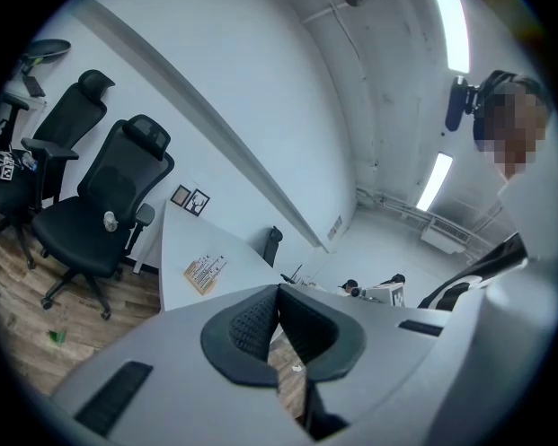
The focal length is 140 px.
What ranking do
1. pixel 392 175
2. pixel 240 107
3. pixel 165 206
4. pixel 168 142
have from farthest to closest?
1. pixel 392 175
2. pixel 240 107
3. pixel 165 206
4. pixel 168 142

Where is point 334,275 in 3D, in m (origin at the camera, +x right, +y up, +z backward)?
(1.327, -1.265, -2.983)

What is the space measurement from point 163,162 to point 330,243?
10.309 ft

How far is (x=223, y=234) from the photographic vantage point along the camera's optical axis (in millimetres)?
1177

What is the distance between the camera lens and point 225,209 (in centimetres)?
126.6

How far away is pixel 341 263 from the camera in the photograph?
3034mm

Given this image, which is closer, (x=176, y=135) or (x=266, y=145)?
(x=176, y=135)

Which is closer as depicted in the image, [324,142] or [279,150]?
[279,150]

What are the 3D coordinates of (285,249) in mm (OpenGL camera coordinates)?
(103, -445, -2204)

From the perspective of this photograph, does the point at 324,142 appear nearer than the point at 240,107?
No

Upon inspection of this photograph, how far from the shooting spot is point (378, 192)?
2.513 meters

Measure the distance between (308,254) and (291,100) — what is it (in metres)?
2.668

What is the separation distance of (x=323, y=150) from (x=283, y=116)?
31.27 inches

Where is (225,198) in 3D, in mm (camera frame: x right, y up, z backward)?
(-510, 230, -1222)

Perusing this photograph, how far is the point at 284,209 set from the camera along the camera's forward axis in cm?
180.8

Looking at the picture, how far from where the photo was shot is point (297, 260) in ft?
8.649

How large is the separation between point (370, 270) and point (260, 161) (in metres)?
3.168

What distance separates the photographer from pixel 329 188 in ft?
6.858

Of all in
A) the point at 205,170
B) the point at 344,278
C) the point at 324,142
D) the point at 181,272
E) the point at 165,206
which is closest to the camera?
the point at 181,272

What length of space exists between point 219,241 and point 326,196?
1.782m

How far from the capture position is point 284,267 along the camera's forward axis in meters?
2.407

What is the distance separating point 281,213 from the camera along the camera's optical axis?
180.3cm

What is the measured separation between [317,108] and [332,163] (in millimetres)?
843
